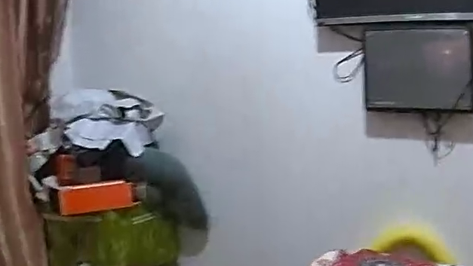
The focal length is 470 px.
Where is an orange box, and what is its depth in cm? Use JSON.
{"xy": [112, 194], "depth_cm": 172.3}
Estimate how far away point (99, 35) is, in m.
2.176
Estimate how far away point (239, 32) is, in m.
1.810
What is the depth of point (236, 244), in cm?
199.3
